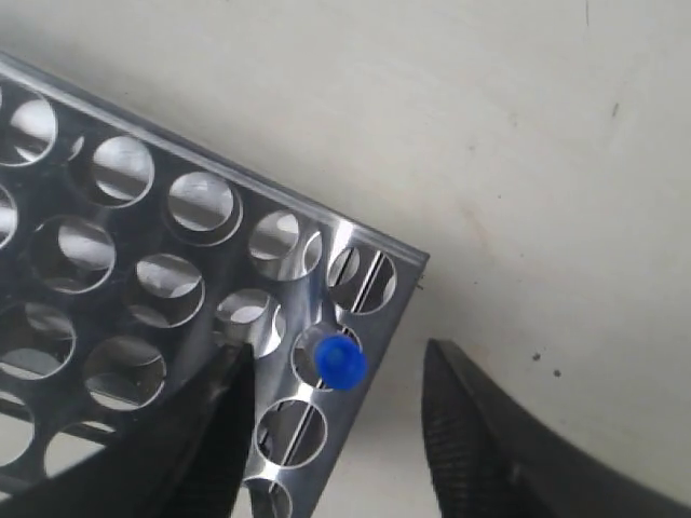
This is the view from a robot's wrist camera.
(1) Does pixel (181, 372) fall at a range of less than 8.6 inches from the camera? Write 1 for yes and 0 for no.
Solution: 1
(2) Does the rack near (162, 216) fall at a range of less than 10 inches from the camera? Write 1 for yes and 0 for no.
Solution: 1
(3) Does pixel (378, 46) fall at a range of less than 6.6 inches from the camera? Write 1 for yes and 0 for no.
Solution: 0
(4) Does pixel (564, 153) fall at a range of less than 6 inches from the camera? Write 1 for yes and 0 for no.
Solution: 0
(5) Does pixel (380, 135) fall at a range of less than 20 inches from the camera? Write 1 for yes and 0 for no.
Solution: 1
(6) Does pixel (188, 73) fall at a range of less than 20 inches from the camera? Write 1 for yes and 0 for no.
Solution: 1
